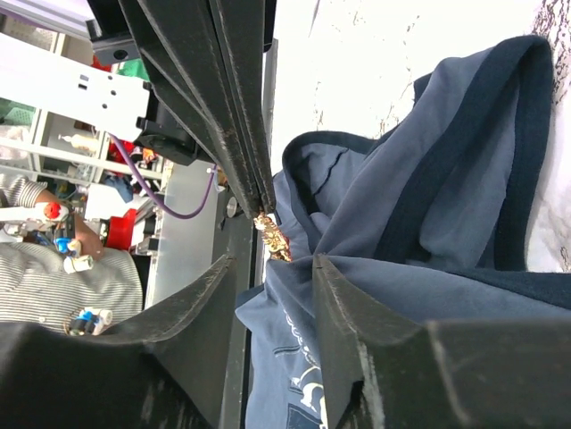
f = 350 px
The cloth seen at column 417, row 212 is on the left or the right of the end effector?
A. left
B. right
B.

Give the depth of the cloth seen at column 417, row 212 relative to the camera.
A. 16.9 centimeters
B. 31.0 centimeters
A.

